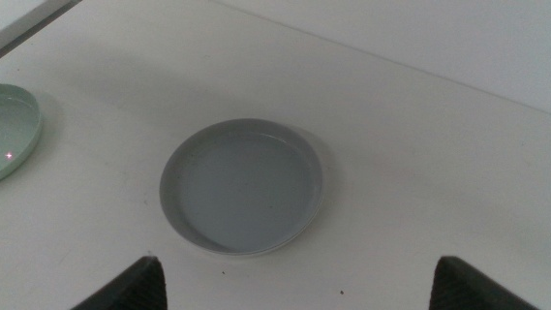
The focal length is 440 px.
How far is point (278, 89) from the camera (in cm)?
60.5
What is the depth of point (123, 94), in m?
0.618
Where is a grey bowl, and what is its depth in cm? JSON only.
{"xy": [241, 187], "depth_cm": 50.8}
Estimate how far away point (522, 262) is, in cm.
44.3
